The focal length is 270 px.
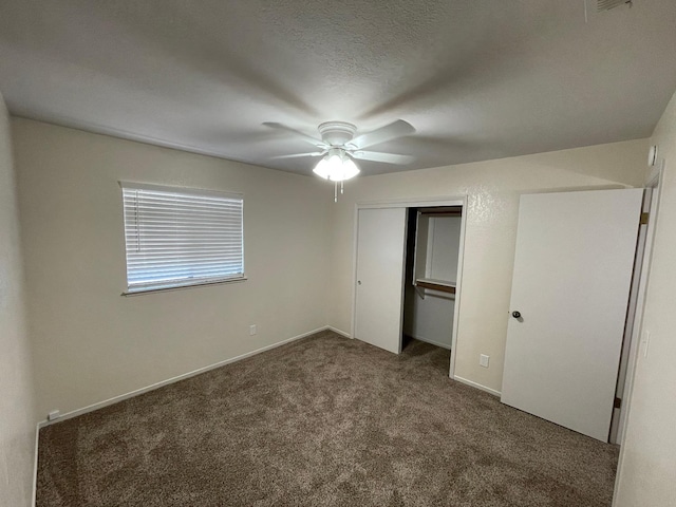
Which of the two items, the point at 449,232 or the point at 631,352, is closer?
the point at 631,352

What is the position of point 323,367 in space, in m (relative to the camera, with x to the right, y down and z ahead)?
(-0.17, 1.32, 3.19)

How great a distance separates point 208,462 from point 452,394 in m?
2.20

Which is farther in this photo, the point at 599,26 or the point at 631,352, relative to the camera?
the point at 631,352

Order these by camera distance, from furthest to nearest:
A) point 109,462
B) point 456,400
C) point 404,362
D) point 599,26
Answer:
point 404,362
point 456,400
point 109,462
point 599,26

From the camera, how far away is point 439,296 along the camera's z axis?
3996 mm

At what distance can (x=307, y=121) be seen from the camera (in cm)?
181

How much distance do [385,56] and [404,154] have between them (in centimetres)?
155

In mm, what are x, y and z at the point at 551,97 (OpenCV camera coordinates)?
(1111, -809, 1424)

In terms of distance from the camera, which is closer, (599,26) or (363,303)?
(599,26)

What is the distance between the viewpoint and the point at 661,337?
3.83ft

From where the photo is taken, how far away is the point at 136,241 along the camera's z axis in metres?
2.47

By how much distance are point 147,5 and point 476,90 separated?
55.1 inches

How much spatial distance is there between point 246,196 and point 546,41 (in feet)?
9.44

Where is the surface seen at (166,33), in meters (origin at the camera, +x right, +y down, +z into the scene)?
(-0.64, -0.82, 1.02)

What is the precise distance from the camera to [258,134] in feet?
6.93

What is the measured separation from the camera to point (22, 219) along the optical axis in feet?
6.38

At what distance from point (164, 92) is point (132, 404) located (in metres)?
2.56

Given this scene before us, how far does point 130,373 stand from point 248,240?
1.70m

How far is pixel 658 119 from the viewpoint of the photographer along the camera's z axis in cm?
166

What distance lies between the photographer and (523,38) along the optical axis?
993 millimetres

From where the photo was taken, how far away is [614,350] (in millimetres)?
2086

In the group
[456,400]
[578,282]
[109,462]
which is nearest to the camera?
[109,462]
